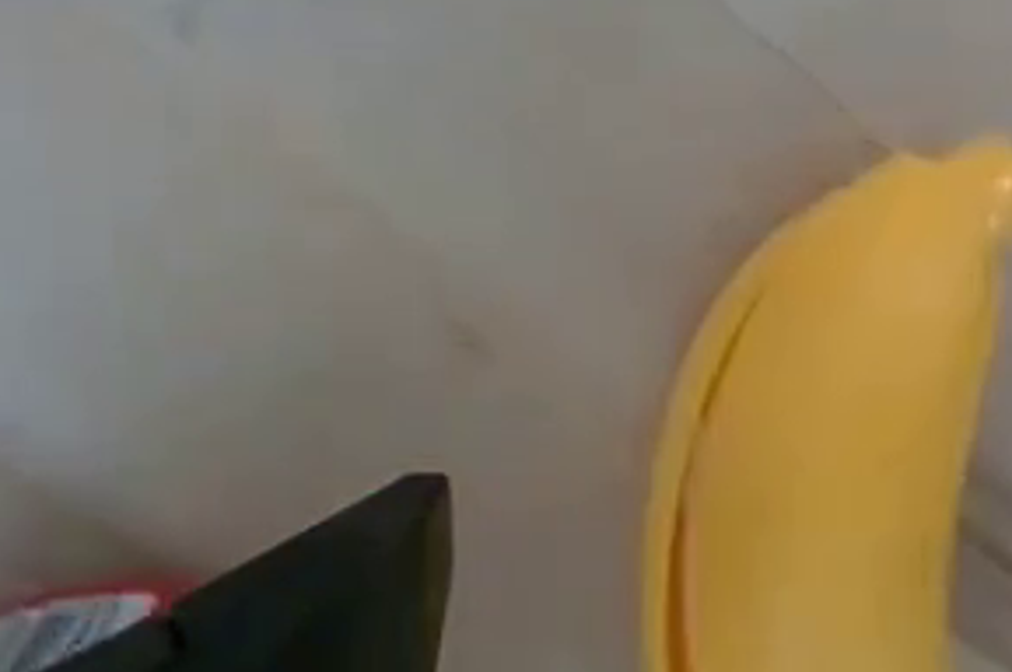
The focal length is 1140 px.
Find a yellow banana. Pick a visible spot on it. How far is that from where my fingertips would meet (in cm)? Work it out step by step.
Where the fingertips would meet: pixel (779, 521), depth ≈ 10.9 cm
Yellow banana: pixel (828, 533), depth ≈ 12.3 cm
Ahead = object depth - fingertip depth = 12.3 - 10.9 = 1.4 cm
Right of the fingertips ≈ 0.7 cm
Down from the fingertips ≈ 0.4 cm
Straight-line distance = √(ahead² + right² + down²) = √(1.4² + 0.7² + 0.4²) = 1.6 cm
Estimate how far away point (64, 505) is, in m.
0.137
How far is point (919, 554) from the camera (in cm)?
12.7
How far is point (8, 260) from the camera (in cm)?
12.8
